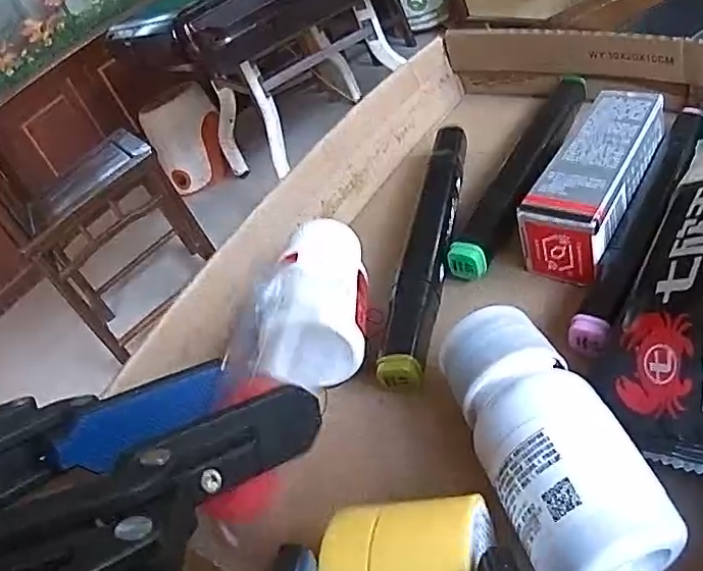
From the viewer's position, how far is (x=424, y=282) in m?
0.213

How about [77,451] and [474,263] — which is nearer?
[77,451]

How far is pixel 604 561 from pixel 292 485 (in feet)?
0.342

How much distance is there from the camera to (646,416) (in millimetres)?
146

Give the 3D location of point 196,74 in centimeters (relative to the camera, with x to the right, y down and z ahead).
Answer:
(-39.0, -54.1, 150.0)

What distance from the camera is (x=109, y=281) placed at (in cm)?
204.2

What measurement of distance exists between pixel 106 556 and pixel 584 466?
95 millimetres

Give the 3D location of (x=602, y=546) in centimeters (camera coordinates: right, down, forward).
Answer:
(5.0, 5.1, 11.0)

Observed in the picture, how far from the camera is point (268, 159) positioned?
2392 mm

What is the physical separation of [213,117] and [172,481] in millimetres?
2433

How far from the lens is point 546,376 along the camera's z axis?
0.144 meters

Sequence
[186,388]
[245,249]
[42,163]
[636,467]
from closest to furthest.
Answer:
[636,467], [186,388], [245,249], [42,163]

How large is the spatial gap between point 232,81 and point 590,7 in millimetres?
1116

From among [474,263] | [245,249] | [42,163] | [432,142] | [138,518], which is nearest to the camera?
[138,518]

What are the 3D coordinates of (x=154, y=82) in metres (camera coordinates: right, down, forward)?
(-0.838, -0.894, 2.516)

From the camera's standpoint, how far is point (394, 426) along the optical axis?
19.0 centimetres

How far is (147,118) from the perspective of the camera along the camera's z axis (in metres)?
2.376

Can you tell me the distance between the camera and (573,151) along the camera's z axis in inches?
8.56

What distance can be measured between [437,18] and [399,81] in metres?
2.828

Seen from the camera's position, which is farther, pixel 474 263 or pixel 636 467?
pixel 474 263

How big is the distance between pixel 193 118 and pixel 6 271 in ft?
3.438

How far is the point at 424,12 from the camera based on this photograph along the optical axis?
2823 mm

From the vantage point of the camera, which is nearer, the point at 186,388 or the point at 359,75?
the point at 186,388
